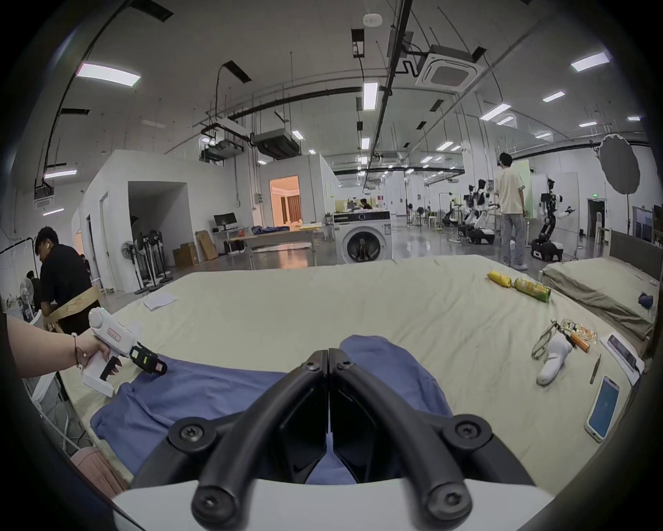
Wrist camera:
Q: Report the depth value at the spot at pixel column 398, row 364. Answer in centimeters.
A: 32.4 cm
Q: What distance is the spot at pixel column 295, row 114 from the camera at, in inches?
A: 250.2 in
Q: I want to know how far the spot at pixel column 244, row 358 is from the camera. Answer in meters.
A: 0.395 m
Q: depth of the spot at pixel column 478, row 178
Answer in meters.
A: 5.022 m
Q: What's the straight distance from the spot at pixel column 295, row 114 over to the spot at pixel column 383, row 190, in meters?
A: 4.843 m
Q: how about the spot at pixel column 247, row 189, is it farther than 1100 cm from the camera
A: nope
